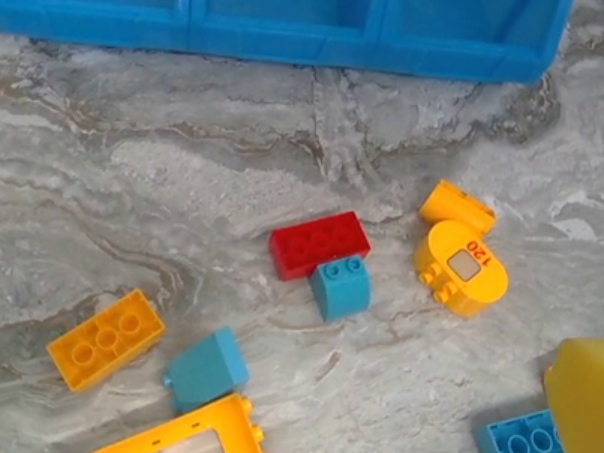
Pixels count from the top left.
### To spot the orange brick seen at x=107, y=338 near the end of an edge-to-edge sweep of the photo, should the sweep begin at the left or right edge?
right

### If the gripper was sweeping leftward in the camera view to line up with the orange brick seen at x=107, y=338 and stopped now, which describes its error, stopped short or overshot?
stopped short

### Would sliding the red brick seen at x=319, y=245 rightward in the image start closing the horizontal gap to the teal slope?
no

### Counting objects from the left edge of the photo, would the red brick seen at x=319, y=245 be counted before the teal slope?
no

